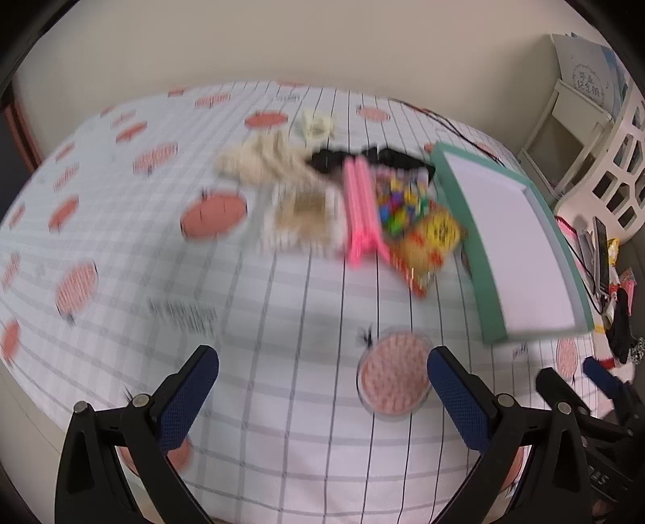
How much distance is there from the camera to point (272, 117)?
1.067 feet

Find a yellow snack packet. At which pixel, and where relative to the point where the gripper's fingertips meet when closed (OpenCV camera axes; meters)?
[433,238], offset (0.096, -0.068, 0.064)

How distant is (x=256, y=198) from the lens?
227 mm

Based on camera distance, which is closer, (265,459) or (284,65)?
(265,459)

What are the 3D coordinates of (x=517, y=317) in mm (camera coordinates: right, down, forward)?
(198, 40, 191)

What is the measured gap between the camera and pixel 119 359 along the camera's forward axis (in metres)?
0.136

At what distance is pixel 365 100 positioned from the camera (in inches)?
15.99

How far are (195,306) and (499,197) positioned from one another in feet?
1.343

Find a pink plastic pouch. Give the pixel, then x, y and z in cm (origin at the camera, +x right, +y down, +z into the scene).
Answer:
[360,210], at (3.3, -5.7, 20.3)

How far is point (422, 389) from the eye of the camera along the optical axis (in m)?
0.154

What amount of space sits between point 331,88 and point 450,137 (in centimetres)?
27.5

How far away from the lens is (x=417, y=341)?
0.172 metres

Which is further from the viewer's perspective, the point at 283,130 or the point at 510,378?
the point at 283,130

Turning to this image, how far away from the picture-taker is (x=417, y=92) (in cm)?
43.6

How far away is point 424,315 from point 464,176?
0.810 feet

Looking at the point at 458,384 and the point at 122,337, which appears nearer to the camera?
the point at 458,384

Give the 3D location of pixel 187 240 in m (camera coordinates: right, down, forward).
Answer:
(-0.118, -0.032, 0.195)

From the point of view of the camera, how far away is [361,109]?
1.234 feet

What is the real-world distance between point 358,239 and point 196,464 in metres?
0.208
